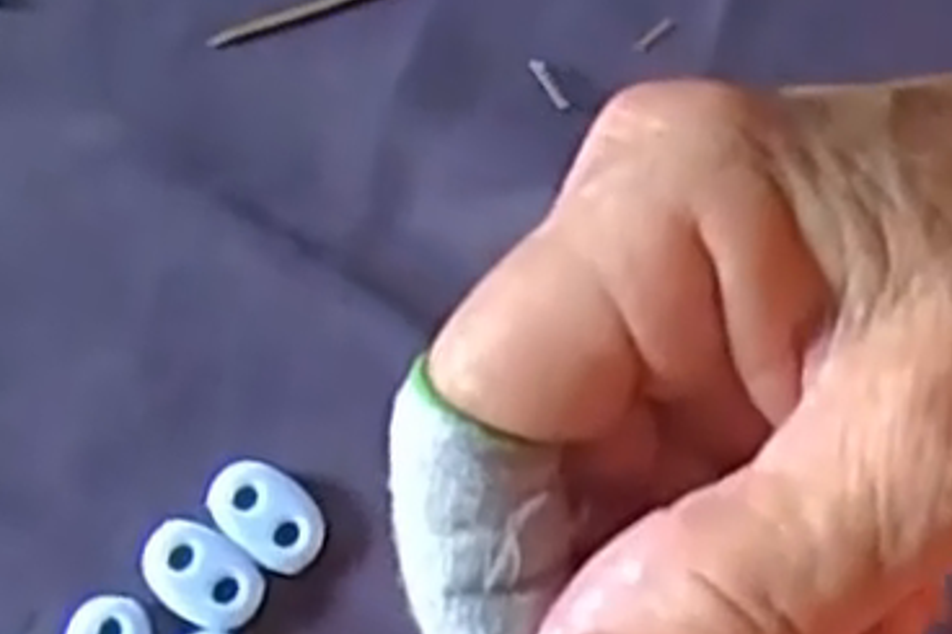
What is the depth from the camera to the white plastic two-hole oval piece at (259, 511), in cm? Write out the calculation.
Edge pixels: (218, 472), (316, 558)
Physical size across the line of sight ≈ 2.4 cm
Apparent size = sqrt((316 - 218)^2 + (558 - 472)^2) = 130 px
Focal length ≈ 1630 px
Distance from the camera = focal length * physical size / apparent size = 1630 * 2.4 / 130 = 30.1 cm
